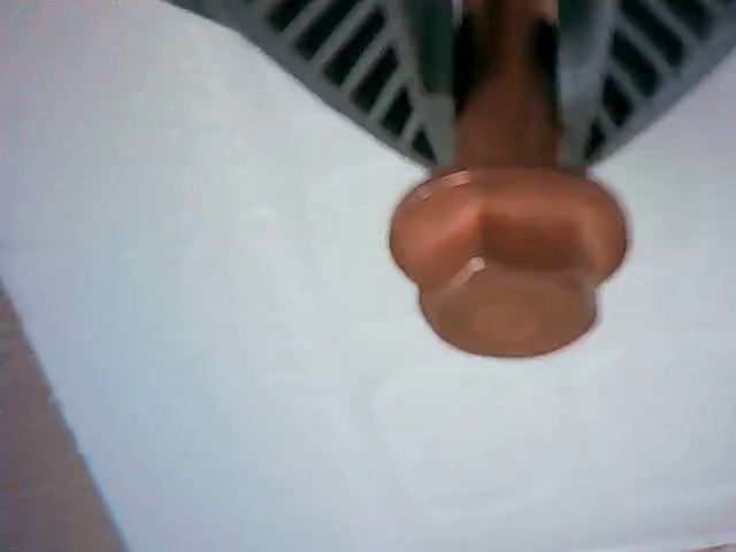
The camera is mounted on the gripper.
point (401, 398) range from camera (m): 0.31
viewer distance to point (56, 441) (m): 0.25
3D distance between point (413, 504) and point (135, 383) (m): 0.16
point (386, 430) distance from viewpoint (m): 0.30
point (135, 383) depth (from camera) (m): 0.27
